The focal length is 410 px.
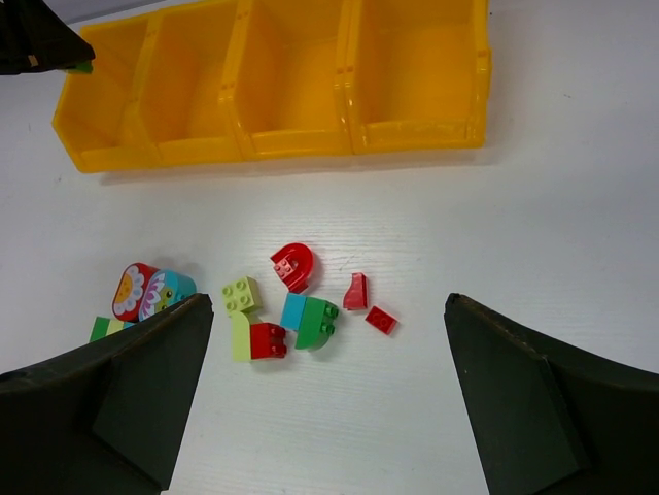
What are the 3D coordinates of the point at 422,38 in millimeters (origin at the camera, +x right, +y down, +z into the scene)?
(105, -225, 437)

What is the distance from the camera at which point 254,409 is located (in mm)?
381

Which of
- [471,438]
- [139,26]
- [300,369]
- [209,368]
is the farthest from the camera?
[139,26]

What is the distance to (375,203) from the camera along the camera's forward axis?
401 millimetres

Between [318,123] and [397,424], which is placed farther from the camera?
[318,123]

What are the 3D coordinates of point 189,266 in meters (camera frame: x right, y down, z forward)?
(-0.151, 0.023, 0.449)

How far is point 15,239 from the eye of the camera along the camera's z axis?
554 mm

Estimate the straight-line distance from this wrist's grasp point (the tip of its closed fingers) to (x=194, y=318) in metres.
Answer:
0.046

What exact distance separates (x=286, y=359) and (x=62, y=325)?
0.979 ft

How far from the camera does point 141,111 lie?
1.432 ft

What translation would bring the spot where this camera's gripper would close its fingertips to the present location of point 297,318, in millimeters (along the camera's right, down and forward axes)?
(-26, 43, 211)

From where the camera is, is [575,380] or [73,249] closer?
[575,380]

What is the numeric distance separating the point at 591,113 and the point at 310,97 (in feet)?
0.917

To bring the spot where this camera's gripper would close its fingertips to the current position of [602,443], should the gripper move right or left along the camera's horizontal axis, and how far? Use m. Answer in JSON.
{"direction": "right", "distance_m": 0.043}

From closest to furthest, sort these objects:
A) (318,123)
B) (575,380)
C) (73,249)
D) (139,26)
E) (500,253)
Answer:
(575,380) → (500,253) → (318,123) → (139,26) → (73,249)

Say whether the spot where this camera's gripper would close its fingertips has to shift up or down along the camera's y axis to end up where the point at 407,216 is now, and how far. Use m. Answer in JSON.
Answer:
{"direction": "up", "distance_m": 0.049}

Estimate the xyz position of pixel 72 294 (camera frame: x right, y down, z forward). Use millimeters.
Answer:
(-311, 59, 493)

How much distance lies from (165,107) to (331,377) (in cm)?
35.5

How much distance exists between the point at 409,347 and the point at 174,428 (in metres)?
0.266

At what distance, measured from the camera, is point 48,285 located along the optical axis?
51.0cm

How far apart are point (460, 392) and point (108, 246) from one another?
42.9cm

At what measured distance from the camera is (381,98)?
0.429m

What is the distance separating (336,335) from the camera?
1.235 feet

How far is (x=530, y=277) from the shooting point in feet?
1.110

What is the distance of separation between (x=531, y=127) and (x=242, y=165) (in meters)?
0.302

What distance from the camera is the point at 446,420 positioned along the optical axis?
328 mm

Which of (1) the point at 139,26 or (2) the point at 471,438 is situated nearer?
(2) the point at 471,438
